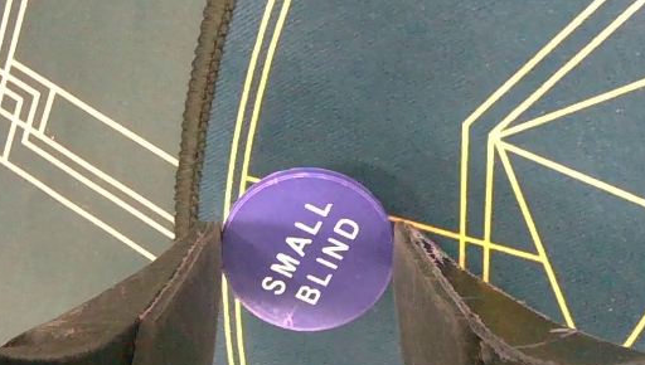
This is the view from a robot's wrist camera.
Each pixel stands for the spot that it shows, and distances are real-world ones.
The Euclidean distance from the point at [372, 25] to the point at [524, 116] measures 49 millimeters.
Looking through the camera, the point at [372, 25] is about 152 millimeters away.
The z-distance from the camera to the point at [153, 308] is 88 millimeters.
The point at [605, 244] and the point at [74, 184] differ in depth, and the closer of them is the point at [605, 244].
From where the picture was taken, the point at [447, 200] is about 161 millimeters away.
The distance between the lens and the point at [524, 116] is 149 millimeters.
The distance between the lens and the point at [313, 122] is 166 millimeters.
